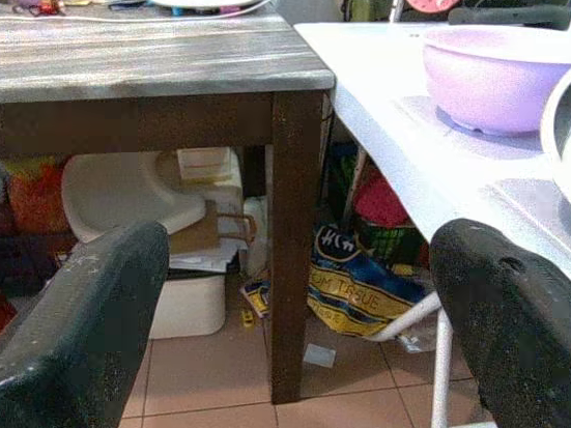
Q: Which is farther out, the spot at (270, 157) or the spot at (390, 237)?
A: The spot at (390, 237).
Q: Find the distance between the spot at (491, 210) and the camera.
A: Approximately 9.3 in.
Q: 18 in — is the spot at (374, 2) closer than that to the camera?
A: No.
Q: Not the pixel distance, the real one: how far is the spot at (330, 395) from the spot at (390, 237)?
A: Approximately 14.9 in.
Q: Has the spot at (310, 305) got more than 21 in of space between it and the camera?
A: Yes.
